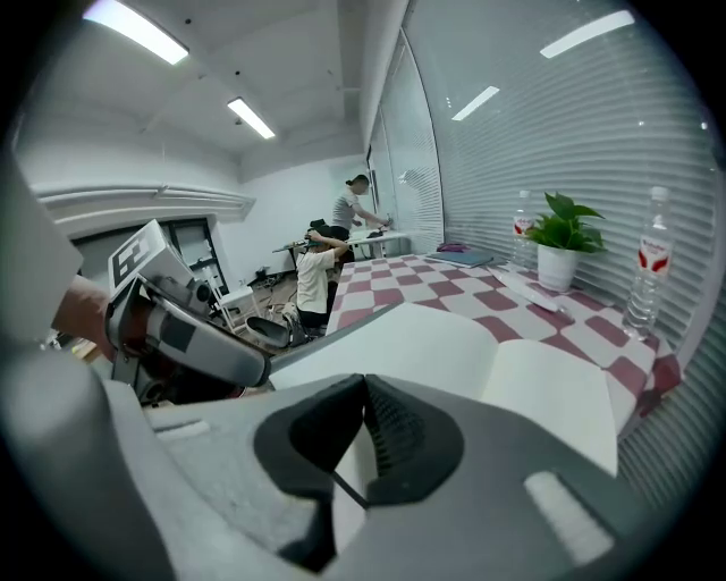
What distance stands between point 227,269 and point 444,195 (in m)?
3.889

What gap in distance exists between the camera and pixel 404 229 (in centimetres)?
176.2

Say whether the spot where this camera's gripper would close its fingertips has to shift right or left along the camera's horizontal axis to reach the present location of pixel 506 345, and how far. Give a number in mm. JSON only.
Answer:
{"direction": "right", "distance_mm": 176}

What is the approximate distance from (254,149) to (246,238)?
2253 mm

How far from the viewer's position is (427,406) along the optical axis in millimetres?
60

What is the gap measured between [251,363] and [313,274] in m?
1.267

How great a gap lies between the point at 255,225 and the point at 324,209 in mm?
1786

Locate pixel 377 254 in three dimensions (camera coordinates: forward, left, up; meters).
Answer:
(1.840, -0.144, 0.398)

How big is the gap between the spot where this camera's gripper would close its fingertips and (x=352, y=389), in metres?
0.014

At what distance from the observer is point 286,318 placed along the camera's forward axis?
142.9cm

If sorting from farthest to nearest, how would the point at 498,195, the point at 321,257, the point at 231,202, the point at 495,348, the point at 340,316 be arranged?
the point at 231,202 → the point at 321,257 → the point at 498,195 → the point at 340,316 → the point at 495,348

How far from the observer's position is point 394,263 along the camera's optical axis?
65.3 centimetres

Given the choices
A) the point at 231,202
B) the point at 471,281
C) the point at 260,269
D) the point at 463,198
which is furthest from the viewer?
the point at 260,269

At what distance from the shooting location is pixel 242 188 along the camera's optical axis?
3.347 meters

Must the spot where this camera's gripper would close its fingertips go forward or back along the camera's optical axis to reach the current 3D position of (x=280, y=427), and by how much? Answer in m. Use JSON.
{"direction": "back", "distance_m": 0.063}

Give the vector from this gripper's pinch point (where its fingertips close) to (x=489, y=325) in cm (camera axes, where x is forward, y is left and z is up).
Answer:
(12.0, -19.9, 0.1)

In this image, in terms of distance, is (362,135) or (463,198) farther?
(362,135)

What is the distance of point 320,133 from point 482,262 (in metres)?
4.509

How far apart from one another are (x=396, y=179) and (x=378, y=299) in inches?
71.32

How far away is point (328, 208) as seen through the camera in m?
3.621

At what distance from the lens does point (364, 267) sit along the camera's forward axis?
66.6 cm

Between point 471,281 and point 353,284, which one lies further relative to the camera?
point 353,284

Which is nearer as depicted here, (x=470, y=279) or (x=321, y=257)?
(x=470, y=279)

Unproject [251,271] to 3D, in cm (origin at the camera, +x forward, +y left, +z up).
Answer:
(401.2, 294.6, 51.1)

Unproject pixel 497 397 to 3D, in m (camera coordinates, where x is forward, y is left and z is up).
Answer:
(0.112, -0.115, -0.092)

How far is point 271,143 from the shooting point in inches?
118.40

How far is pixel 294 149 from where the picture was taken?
312.3 cm
